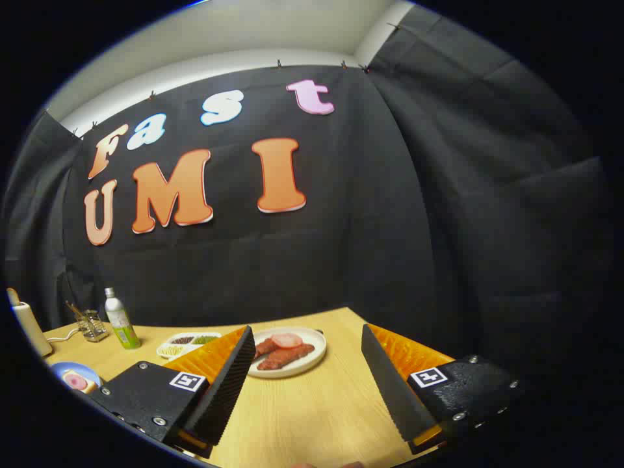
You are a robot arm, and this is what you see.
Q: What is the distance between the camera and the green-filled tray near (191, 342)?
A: 0.394 m
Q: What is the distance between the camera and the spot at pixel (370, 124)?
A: 0.767 m
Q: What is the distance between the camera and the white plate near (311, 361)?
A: 0.314 m
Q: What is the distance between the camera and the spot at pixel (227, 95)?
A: 0.744 m
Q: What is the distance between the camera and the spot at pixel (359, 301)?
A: 0.729 m
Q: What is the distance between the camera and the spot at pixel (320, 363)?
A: 0.338 m
